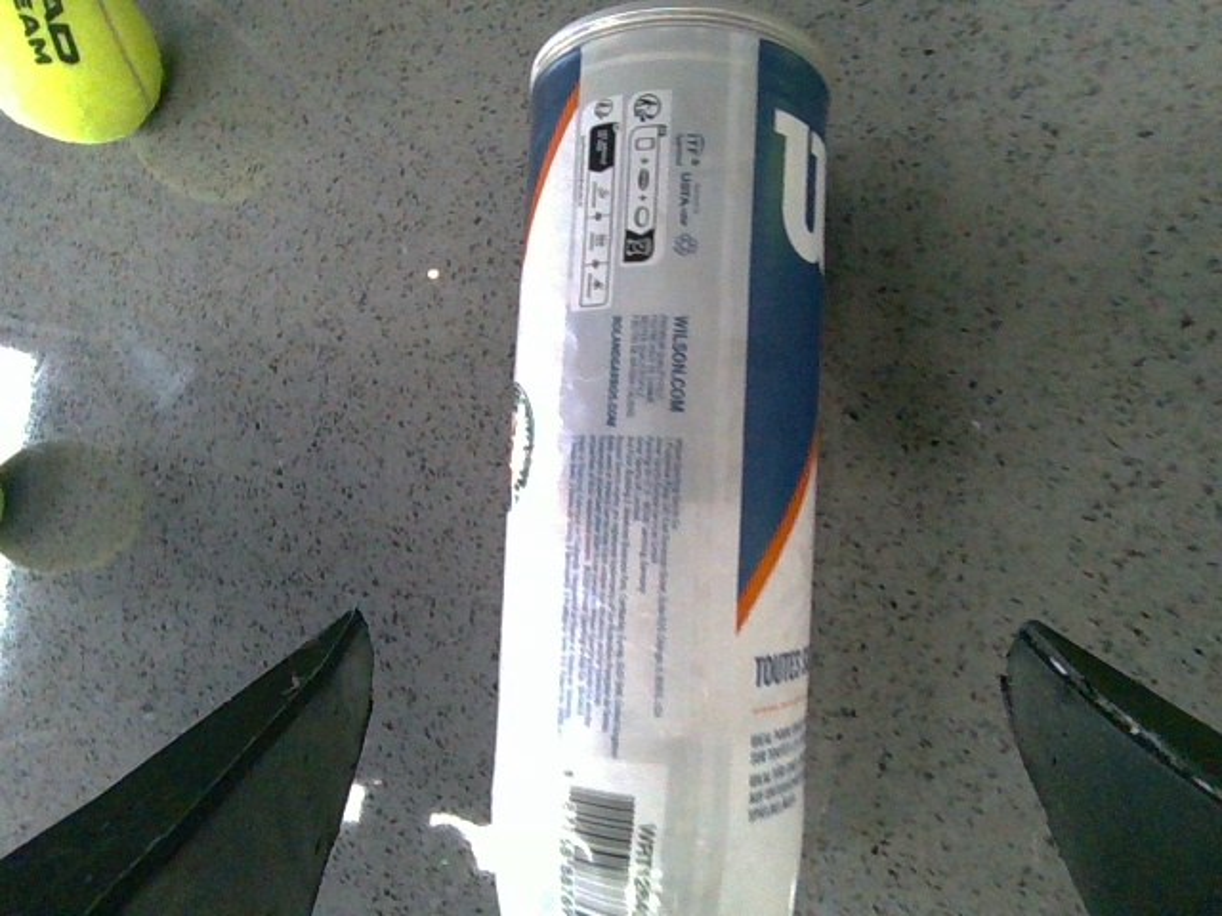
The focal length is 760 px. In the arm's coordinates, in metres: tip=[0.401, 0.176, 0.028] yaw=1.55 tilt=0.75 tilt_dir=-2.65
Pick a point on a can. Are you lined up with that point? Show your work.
Can: pixel (659, 542)
Spot straight below the gripper: (773, 608)
Gap right in the image ≈ -0.019 m
Gap up in the image ≈ 0.014 m
Image right, in the arm's axes = (cos(yaw), sin(yaw)) = (cos(1.55), sin(1.55)) = (0.021, 1.000)
Image up, in the arm's axes = (-sin(yaw), cos(yaw)) = (-1.000, 0.021)
Move = gap right × image right + gap up × image up = -0.019 × (0.021, 1.000) + 0.014 × (-1.000, 0.021) = (-0.014, -0.019) m
Goal = tip + move = (0.401, 0.176) + (-0.014, -0.019) = (0.387, 0.157) m
Length of the move = √((-0.014)² + (-0.019)²) = 0.024 m
Lined up (within 0.02 m)? 0.024 ≥ 0.02, so no
